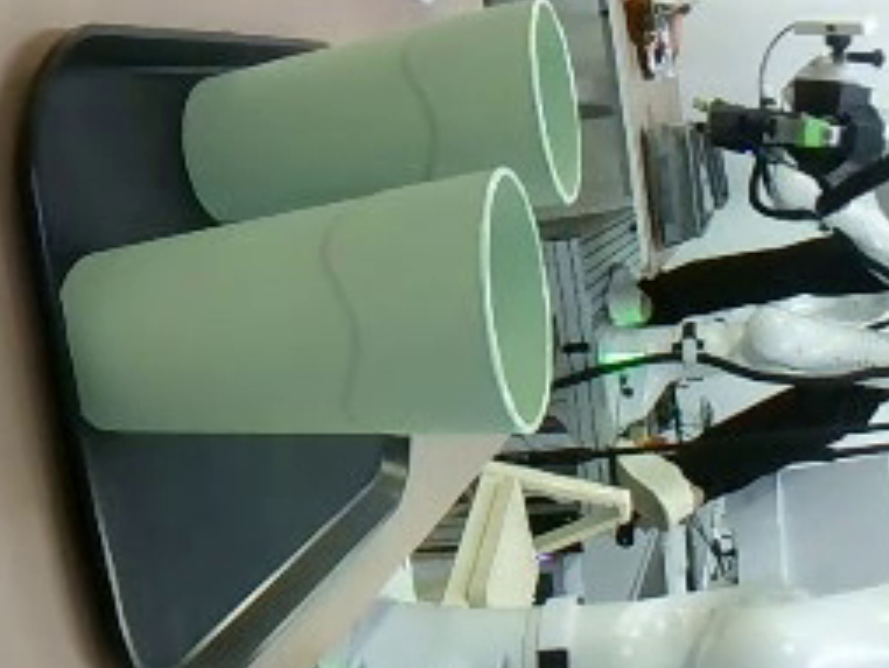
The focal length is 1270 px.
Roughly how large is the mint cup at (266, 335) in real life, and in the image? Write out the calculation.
Physical size: about 16.4 cm
Edge pixels: (73, 363), (548, 295)
Apparent size = sqrt((548 - 73)^2 + (363 - 295)^2) = 480 px
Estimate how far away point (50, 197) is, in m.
0.416
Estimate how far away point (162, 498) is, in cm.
48.8
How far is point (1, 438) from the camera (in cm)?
38.7
